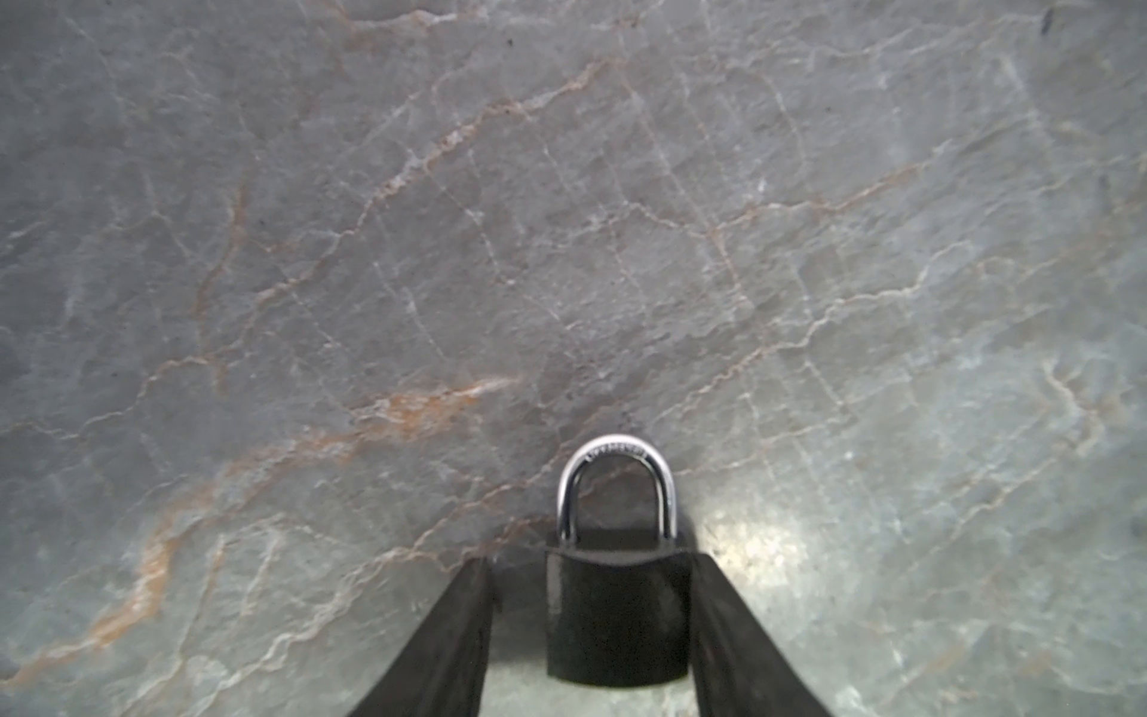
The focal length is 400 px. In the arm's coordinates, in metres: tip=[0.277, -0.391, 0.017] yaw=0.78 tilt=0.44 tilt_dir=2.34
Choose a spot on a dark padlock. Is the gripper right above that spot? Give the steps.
Dark padlock: at (615, 573)
Going straight down, the gripper lands at: (577, 585)
Error right in the image ~ 0.008 m
Error up in the image ~ 0.008 m
Image right, in the arm's axes = (cos(yaw), sin(yaw)) = (cos(0.78), sin(0.78)) = (0.711, 0.703)
Image up, in the arm's axes = (-sin(yaw), cos(yaw)) = (-0.703, 0.711)
Move = error right * image right + error up * image up = 0.008 * (0.711, 0.703) + 0.008 * (-0.703, 0.711) = (0.000, 0.011) m
Goal = tip + move = (0.277, -0.391) + (0.000, 0.011) = (0.277, -0.380) m
Length of the move = sqrt(0.000**2 + 0.011**2) = 0.011 m
Lined up (within 0.02 m)? 0.011 < 0.02, so yes
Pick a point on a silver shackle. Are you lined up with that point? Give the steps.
Silver shackle: at (615, 444)
Going straight down, the gripper lands at: (577, 585)
Error right in the image ~ 0.009 m
Error up in the image ~ 0.030 m
Image right, in the arm's axes = (cos(yaw), sin(yaw)) = (cos(0.78), sin(0.78)) = (0.711, 0.703)
Image up, in the arm's axes = (-sin(yaw), cos(yaw)) = (-0.703, 0.711)
Move = error right * image right + error up * image up = 0.009 * (0.711, 0.703) + 0.030 * (-0.703, 0.711) = (-0.015, 0.028) m
Goal = tip + move = (0.277, -0.391) + (-0.015, 0.028) = (0.262, -0.363) m
Length of the move = sqrt((-0.015)**2 + 0.028**2) = 0.032 m
Lined up (within 0.02 m)? 0.032 >= 0.02, so no
